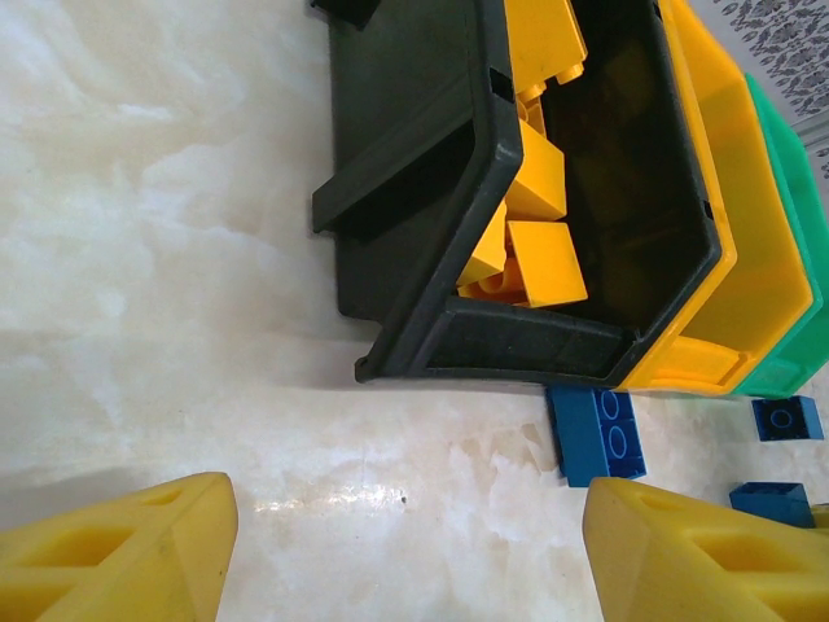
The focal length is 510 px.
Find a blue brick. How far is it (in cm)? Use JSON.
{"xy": [784, 420], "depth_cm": 37.7}
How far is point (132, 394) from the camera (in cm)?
12.0
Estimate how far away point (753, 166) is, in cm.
27.2
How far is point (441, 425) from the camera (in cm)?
18.0
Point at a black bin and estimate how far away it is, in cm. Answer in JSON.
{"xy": [428, 136], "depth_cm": 12.0}
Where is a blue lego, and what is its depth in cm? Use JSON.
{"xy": [593, 424], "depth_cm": 20.4}
